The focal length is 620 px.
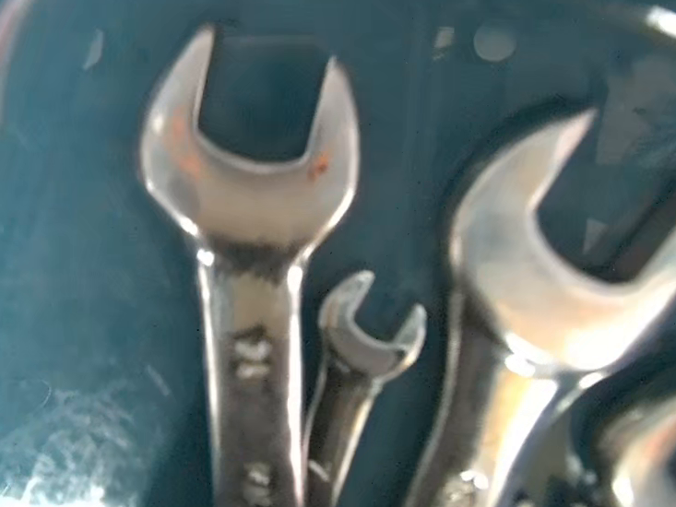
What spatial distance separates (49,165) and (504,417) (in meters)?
0.074

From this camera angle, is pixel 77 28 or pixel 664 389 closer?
pixel 77 28

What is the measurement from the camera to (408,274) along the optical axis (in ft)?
0.305

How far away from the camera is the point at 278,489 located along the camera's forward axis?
9.1cm

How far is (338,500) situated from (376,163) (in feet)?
0.160

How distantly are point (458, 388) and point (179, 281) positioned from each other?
0.043 m

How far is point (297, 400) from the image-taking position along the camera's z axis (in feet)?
0.297

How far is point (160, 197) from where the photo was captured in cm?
8.2

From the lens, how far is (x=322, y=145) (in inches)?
3.31

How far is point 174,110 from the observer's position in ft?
0.261

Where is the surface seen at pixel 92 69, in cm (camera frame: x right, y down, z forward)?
(-3.3, -2.3, 7.8)

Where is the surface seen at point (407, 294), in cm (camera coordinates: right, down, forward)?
(0.9, 0.5, 9.3)

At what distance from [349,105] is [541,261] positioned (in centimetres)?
3.4

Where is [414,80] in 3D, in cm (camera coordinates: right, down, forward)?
(0.9, -2.2, 8.6)

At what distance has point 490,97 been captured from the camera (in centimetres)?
8.8

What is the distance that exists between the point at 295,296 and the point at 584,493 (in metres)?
0.053

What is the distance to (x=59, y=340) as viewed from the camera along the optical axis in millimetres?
88

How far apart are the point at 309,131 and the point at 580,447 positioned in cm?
6.0

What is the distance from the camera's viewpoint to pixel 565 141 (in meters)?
0.090
